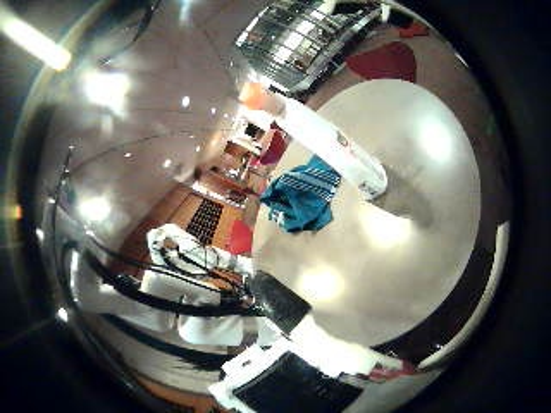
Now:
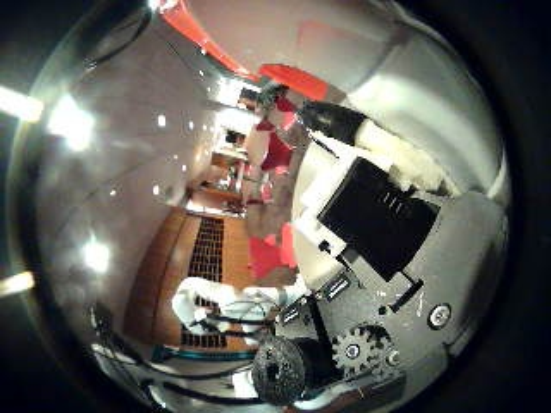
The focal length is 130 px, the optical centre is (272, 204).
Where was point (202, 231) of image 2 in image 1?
[200, 211]
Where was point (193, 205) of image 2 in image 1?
[198, 186]
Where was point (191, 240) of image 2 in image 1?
[189, 216]
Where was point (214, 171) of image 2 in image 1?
[226, 159]
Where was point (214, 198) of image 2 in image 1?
[220, 184]
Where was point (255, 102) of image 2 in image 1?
hidden
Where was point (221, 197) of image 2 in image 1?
[227, 184]
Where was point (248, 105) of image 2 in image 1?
hidden
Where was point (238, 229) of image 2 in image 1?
[234, 217]
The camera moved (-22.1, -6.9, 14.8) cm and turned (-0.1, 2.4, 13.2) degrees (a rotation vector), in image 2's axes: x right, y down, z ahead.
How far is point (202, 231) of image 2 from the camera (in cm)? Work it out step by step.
Match in image 1: (200, 211)
Lens distortion: too large to triangulate
Depth by eye ≈ 348.9 cm
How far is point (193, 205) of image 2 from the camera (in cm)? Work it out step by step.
Match in image 1: (198, 186)
Lens distortion: too large to triangulate
Depth by eye ≈ 441.8 cm
